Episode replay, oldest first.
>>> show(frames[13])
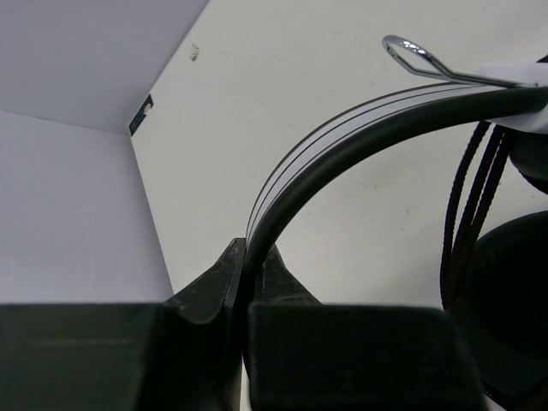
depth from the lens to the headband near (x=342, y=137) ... 0.099 m
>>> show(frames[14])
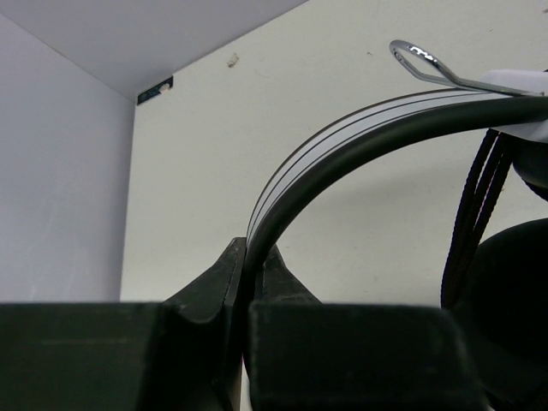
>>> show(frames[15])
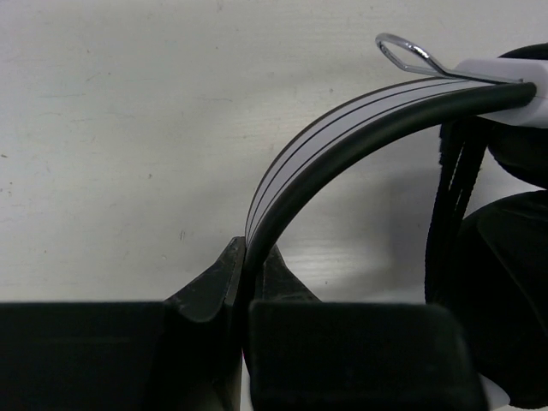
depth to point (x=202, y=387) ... 0.062 m
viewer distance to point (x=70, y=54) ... 0.218 m
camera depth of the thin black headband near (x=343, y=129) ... 0.105 m
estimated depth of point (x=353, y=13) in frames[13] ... 0.402 m
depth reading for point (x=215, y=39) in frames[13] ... 0.575 m
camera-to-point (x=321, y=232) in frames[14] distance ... 0.453 m
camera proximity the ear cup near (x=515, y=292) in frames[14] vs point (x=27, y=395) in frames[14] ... point (x=27, y=395) in frames[14]
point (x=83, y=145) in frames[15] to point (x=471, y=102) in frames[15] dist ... 0.224 m
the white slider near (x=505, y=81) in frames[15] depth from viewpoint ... 0.099 m
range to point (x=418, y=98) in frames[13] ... 0.099 m
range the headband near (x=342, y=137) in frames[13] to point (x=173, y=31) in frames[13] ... 0.631 m
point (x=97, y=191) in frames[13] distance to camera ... 0.671 m
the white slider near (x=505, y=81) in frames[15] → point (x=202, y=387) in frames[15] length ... 0.115 m
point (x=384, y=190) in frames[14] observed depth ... 0.427 m
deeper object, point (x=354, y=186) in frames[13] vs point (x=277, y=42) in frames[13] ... point (x=277, y=42) in frames[13]
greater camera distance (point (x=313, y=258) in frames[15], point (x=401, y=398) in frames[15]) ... point (x=313, y=258) in frames[15]
